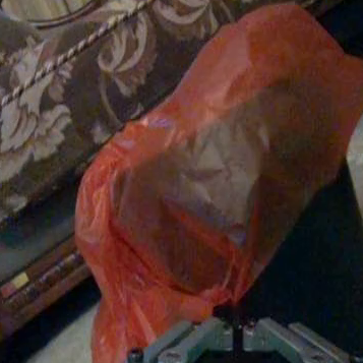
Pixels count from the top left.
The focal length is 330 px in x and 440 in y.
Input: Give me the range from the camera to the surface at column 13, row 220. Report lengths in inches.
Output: 29.3 inches
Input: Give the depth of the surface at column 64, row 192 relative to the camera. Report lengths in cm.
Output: 79.6 centimetres
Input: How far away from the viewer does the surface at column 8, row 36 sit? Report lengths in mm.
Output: 838 millimetres
